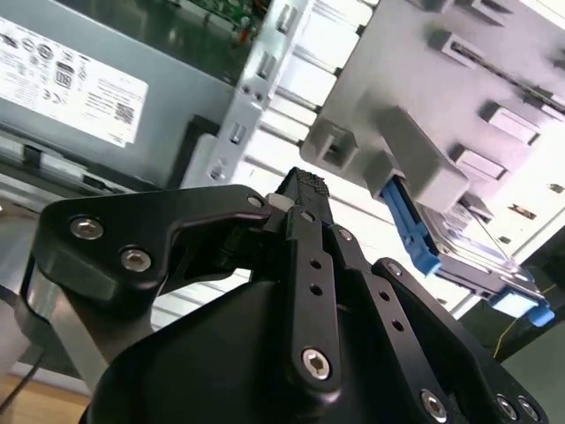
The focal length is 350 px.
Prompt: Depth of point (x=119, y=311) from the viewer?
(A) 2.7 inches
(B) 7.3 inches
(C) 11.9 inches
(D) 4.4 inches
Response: A

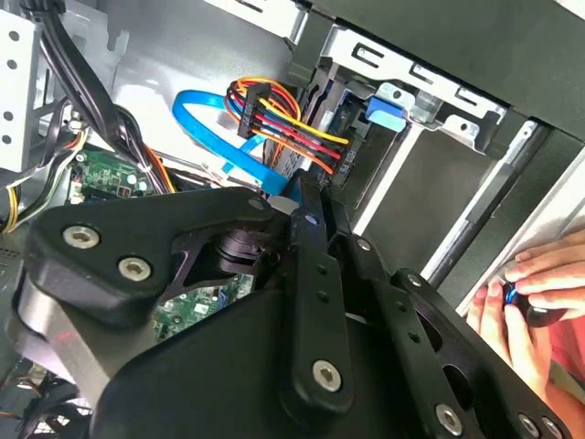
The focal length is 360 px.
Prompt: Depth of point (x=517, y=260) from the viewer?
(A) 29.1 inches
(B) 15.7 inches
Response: B

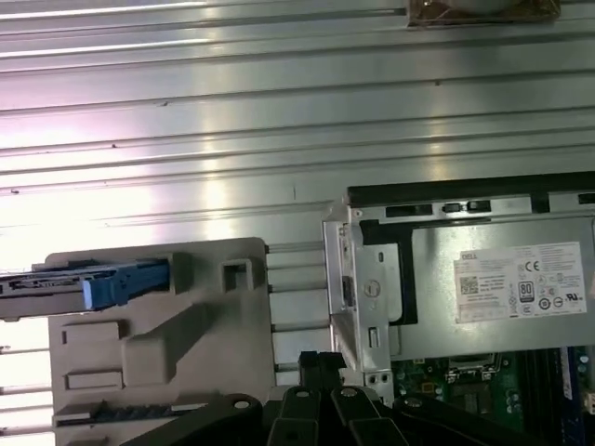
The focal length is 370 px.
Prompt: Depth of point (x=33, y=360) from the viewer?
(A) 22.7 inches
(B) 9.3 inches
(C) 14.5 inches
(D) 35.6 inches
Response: C

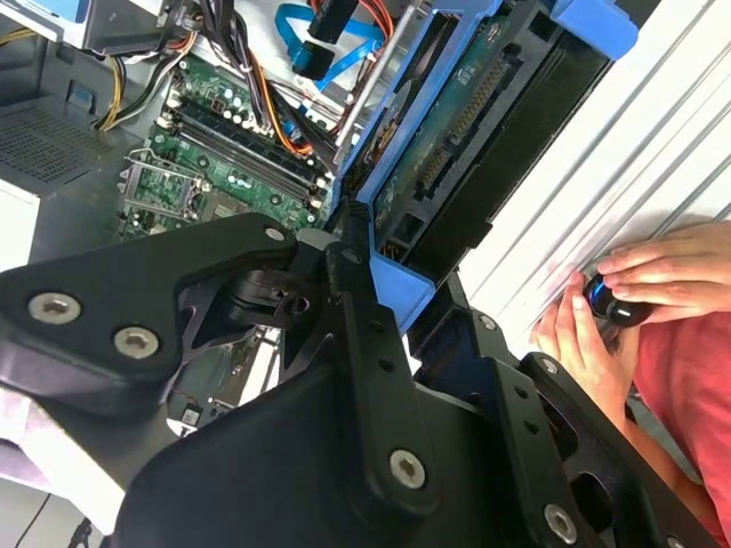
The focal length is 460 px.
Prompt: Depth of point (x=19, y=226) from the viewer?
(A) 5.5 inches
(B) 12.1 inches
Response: B

